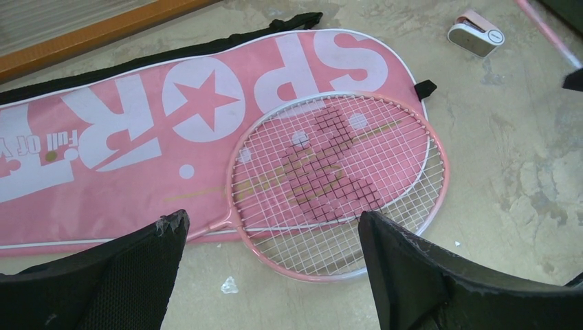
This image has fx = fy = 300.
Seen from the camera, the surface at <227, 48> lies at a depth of 35.7 centimetres.
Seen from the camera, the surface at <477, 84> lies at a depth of 38.7 centimetres.
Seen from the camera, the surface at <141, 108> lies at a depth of 32.8 centimetres.
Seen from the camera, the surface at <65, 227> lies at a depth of 29.1 centimetres.
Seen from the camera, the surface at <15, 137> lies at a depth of 30.2 centimetres.
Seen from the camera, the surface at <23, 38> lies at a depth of 34.8 centimetres.
